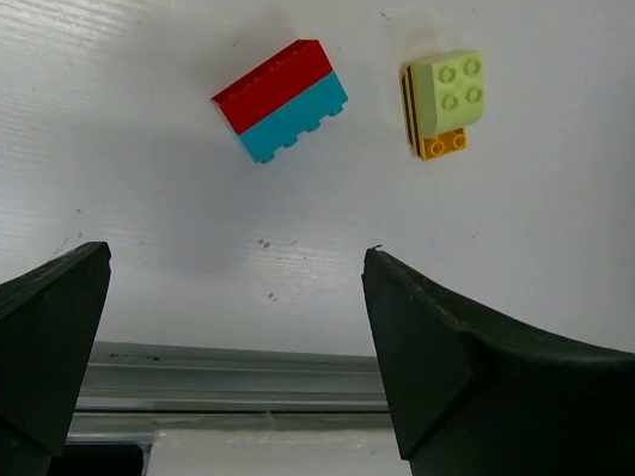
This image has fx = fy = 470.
Query: Tell me whether the red lego at (301, 65) is left or right of the end effector.
(A) right
(B) left
Result: A
Query: Tell me whether the cyan lego at (301, 115) is left or right of the end effector.
(A) left
(B) right
Result: B
Query: Please report the distance between the lens and the red lego at (301, 65).
(A) 25.0 centimeters
(B) 13.3 centimeters
Result: A
Query: What depth would a depth sensor at the camera report for the cyan lego at (301, 115)?
(A) 14.3 centimeters
(B) 7.9 centimeters
(C) 25.8 centimeters
Result: C
